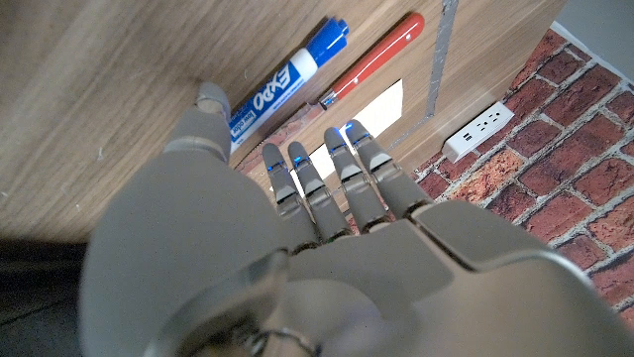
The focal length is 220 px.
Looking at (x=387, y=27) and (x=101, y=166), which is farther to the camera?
(x=387, y=27)

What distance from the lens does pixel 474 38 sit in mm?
257

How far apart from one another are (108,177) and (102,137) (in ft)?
0.108

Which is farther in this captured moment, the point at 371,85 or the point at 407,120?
the point at 407,120

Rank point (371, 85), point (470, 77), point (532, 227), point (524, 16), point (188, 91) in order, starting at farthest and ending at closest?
point (532, 227)
point (470, 77)
point (524, 16)
point (371, 85)
point (188, 91)

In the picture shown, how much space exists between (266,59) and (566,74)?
2.374ft

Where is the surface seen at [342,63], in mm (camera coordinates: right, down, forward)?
(25, -90, 181)

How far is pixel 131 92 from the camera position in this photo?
11.8 centimetres

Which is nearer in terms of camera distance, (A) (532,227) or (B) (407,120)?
(B) (407,120)

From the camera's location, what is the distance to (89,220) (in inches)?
6.56

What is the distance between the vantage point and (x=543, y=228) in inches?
19.47

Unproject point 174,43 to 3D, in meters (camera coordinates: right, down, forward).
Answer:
(-0.070, -0.066, 0.112)

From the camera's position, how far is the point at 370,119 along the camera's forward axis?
272 millimetres

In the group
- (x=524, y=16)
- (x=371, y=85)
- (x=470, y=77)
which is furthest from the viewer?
(x=470, y=77)

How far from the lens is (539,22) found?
31.6cm

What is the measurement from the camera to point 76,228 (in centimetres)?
16.6

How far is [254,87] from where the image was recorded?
15.6 centimetres

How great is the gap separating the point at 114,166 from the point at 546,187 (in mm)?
752

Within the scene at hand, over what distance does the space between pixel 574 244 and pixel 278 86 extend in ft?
2.250

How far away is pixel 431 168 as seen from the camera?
0.619m

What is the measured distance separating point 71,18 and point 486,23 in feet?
1.147

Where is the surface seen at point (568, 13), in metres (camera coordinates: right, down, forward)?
(0.598, -0.366, 0.515)

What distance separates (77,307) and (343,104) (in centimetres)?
24.8
